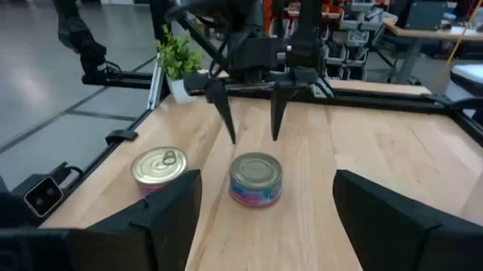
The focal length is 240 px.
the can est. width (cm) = 8
